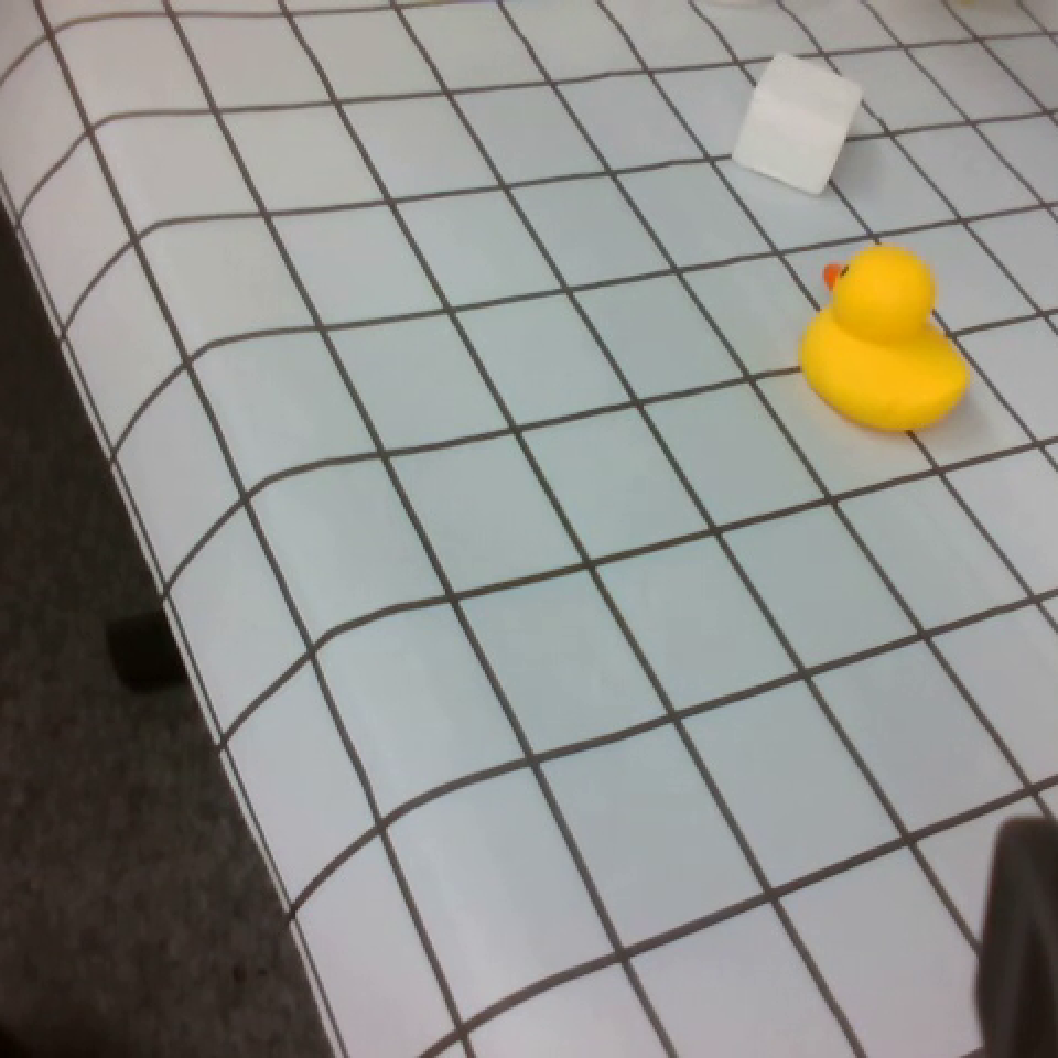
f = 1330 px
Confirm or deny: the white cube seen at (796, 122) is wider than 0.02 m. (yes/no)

yes

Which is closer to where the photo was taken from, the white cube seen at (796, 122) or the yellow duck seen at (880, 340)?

the yellow duck

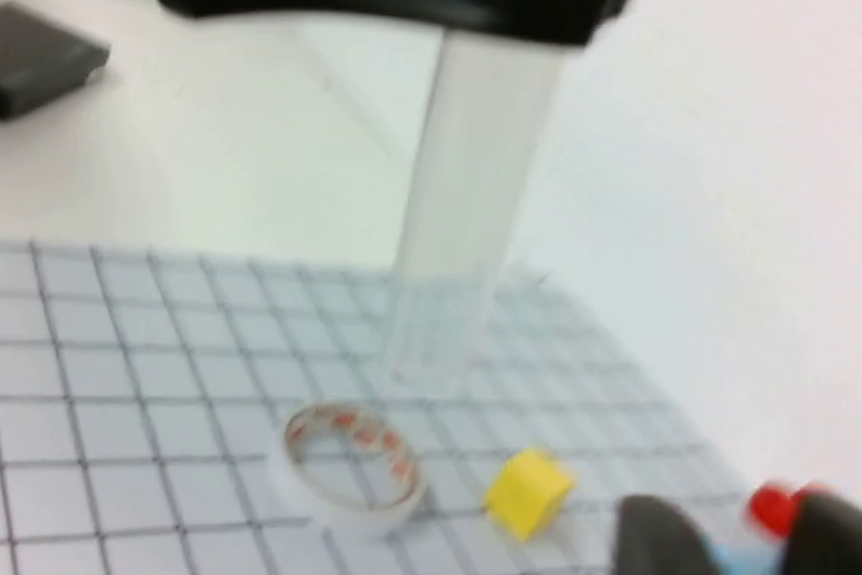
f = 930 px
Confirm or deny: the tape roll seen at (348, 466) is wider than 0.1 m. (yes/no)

no

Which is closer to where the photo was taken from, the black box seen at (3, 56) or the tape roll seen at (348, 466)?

the tape roll

